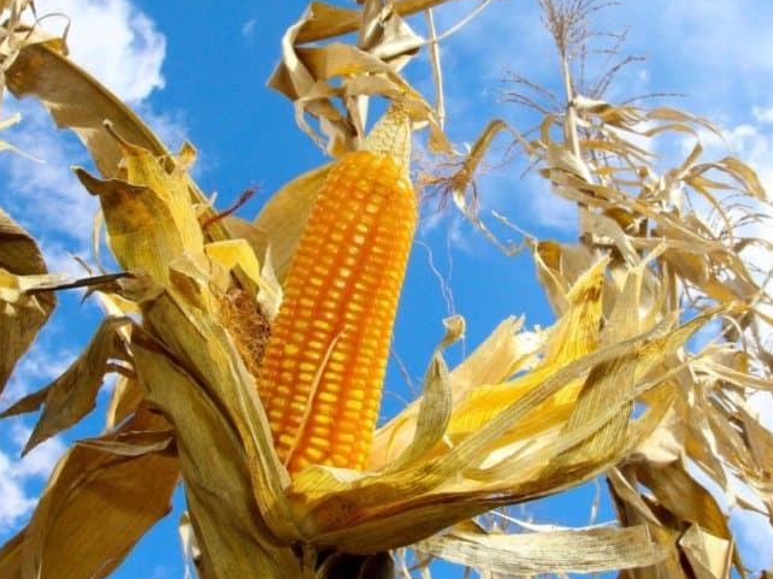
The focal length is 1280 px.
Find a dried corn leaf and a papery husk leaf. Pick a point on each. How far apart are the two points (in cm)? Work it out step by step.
Dried corn leaf: at (548, 550), depth ≈ 70.1 cm
Papery husk leaf: at (465, 470), depth ≈ 66.8 cm
Offset in the image plane ≈ 7.1 cm
Depth offset = 70.1 − 66.8 = 3.3 cm
Total distance = √(offset in the image plane² + depth offset²) = √(7.1² + 3.3²) = 7.8 cm
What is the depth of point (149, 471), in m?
0.797
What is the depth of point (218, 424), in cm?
69.2
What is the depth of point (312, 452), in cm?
71.9
